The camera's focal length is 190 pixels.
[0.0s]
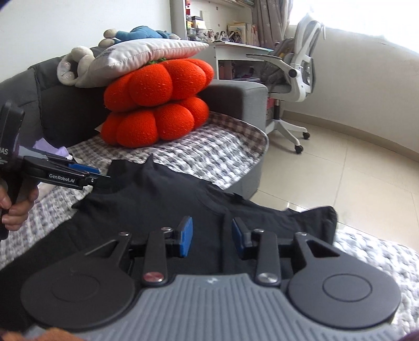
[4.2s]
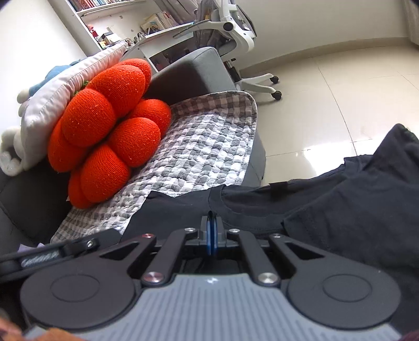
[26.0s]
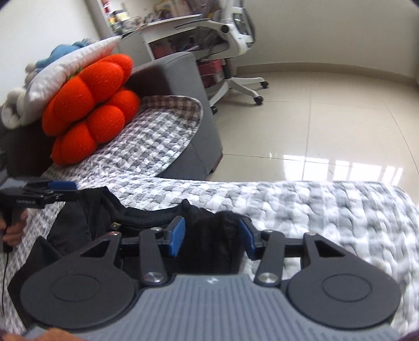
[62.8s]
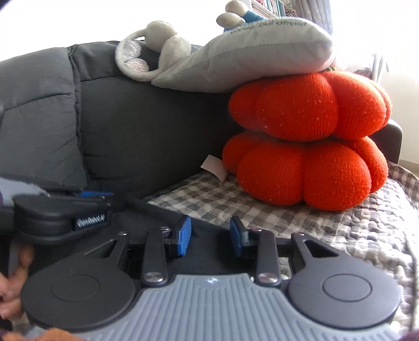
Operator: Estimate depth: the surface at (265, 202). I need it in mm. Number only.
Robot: 311
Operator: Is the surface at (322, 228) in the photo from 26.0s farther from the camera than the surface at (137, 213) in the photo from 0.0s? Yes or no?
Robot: no
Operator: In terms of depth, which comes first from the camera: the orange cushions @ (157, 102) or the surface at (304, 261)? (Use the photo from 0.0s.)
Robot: surface at (304, 261)
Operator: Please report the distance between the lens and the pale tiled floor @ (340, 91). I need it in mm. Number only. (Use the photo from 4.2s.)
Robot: 874
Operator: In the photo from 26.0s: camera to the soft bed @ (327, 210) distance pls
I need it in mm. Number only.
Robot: 175
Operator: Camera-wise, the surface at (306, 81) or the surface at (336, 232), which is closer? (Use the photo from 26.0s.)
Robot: surface at (336, 232)
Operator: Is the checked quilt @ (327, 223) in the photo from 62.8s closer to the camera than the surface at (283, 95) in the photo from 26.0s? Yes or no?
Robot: yes
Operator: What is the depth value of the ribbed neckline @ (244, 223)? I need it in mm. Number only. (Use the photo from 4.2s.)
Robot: 164
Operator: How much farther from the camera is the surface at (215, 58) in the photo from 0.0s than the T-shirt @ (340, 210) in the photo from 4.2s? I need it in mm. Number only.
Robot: 921
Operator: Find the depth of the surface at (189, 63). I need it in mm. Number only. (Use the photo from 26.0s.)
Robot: 608
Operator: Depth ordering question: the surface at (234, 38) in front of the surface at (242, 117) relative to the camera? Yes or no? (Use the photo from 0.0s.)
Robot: no
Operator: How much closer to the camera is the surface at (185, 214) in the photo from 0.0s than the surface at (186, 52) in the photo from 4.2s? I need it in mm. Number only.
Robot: 1228
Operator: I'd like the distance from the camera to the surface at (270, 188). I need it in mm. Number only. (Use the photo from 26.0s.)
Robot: 236
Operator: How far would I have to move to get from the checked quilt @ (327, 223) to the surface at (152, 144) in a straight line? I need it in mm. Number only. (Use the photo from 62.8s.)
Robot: 350
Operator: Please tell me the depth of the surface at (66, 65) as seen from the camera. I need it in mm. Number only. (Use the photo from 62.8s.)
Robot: 288
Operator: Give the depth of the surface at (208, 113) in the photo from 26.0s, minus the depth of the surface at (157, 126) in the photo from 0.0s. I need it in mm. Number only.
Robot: 244
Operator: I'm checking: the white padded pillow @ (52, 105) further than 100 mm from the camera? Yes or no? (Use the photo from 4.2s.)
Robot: yes
